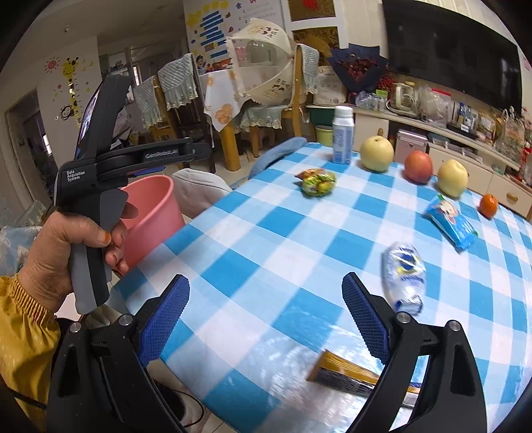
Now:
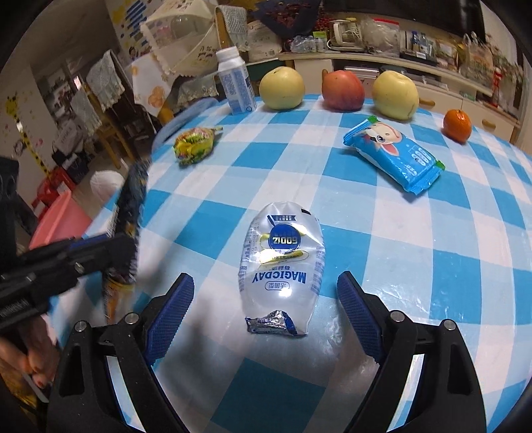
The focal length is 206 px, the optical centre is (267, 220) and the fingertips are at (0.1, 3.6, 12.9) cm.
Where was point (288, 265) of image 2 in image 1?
[414, 275]
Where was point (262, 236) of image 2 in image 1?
[398, 259]
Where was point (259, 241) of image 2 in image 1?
[396, 261]
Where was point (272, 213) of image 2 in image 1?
[401, 246]
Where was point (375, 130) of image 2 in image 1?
[444, 206]
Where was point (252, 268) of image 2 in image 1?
[396, 275]
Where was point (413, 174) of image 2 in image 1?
[462, 237]
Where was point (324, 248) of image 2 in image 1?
[425, 271]
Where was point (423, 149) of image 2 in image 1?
[468, 222]
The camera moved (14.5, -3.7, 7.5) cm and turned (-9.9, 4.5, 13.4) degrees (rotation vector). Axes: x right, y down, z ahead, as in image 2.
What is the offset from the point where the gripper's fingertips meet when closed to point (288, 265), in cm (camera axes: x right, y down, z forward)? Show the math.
Same point in image 1: (414, 275)
Lens distortion: too large to triangulate
Depth ≈ 12.6 cm
Right of the camera = (x - centre x) · depth / focal length = (288 - 267) · 12.6 / 206 = 1.3 cm
Down from the camera = (y - centre y) · depth / focal length = (265 - 220) · 12.6 / 206 = 2.8 cm
Offset = (right, down, depth) - fingertips = (1.3, 2.8, 12.6) - (0.1, 3.6, 12.9) = (1.2, -0.8, -0.3) cm
Between the fingers? yes
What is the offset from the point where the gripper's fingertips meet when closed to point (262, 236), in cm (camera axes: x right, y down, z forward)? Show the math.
Same point in image 1: (398, 259)
Lens distortion: too large to triangulate
Depth ≈ 14.5 cm
Right of the camera = (x - centre x) · depth / focal length = (262 - 267) · 14.5 / 206 = -0.4 cm
Down from the camera = (y - centre y) · depth / focal length = (236 - 220) · 14.5 / 206 = 1.1 cm
Offset = (right, down, depth) - fingertips = (-0.4, 1.1, 14.5) - (0.1, 3.6, 12.9) = (-0.5, -2.5, 1.6) cm
Between the fingers? no
